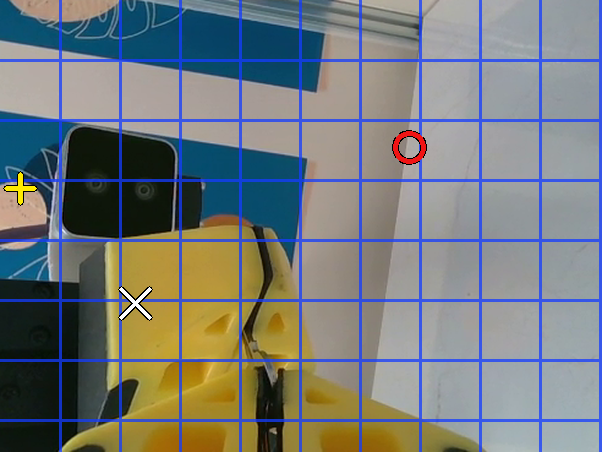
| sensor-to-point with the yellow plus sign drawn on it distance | 28in |
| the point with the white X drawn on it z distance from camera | 4in |
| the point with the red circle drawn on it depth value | 27in |
